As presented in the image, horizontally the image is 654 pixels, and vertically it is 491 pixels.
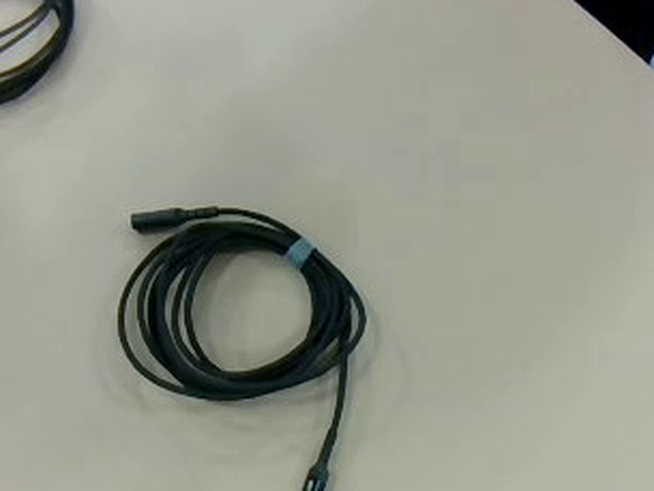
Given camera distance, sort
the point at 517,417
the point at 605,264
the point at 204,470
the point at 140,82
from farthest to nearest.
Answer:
the point at 140,82, the point at 605,264, the point at 517,417, the point at 204,470

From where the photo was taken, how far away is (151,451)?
1.449 feet

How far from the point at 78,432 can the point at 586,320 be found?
0.336m

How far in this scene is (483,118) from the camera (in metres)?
0.564

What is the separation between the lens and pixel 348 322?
1.560ft

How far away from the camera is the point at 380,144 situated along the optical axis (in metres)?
0.546

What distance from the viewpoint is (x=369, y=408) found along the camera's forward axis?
0.464 metres

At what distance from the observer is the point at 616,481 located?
454 millimetres

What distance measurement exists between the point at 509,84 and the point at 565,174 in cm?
8.6

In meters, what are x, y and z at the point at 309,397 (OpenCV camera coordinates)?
(-0.011, 0.092, 0.464)

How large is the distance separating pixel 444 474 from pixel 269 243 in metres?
0.181

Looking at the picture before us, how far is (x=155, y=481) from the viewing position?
43.4cm

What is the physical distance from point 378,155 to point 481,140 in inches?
3.08

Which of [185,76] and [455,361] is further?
[185,76]

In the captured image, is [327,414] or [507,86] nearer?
[327,414]

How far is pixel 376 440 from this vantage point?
45.5cm

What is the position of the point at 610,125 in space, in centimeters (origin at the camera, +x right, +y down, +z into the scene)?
(21.9, -9.7, 57.5)

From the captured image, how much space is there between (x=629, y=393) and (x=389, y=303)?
17.1 cm

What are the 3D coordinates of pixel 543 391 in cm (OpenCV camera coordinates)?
(13.8, 9.2, 47.7)

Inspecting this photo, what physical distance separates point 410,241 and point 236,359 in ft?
0.458

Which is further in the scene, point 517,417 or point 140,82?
point 140,82

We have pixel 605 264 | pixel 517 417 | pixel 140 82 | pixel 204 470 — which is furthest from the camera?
pixel 140 82

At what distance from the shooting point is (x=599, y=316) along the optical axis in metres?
0.503
